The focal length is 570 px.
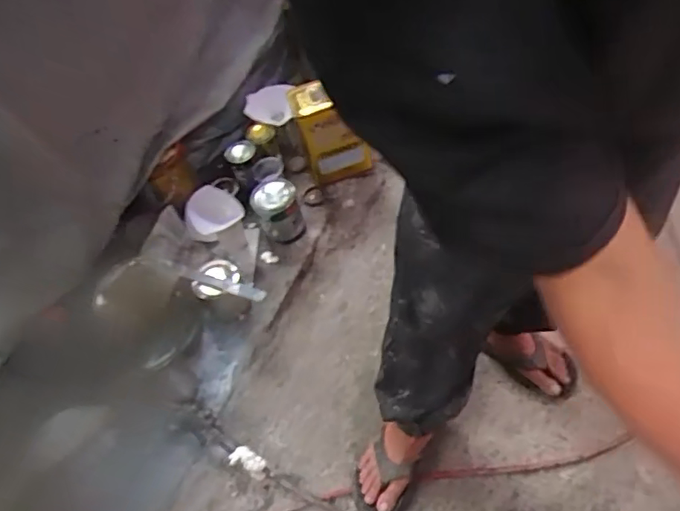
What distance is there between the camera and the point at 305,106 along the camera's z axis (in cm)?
124.3

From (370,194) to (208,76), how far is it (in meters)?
0.470

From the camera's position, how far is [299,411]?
3.926 feet

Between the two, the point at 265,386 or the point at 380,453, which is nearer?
the point at 380,453

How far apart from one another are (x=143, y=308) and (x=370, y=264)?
0.525 metres

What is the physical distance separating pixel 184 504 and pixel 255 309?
412mm

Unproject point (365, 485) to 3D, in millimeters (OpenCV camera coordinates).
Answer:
(48, 428, 1072)

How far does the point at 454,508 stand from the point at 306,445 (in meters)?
0.307

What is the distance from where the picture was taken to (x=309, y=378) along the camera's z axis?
122.7 cm

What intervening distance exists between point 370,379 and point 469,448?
0.822ft

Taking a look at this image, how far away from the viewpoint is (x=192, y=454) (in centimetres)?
111.9

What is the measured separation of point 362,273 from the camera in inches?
53.18

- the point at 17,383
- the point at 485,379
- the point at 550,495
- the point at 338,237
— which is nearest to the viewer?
the point at 17,383

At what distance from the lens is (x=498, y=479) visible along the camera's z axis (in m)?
1.110

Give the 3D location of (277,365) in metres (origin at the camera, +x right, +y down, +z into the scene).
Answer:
(-0.134, 0.234, 1.228)

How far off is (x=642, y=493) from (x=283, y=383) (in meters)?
0.714

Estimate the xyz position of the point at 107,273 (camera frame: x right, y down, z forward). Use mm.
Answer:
(-432, 34, 1068)

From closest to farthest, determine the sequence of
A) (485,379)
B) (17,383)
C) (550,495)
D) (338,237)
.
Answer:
(17,383) → (550,495) → (485,379) → (338,237)

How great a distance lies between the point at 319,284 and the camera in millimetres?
1322

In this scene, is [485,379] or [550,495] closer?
[550,495]

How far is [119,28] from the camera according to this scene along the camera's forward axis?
106.0 centimetres

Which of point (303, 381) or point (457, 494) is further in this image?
point (303, 381)

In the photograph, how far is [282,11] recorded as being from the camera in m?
1.425
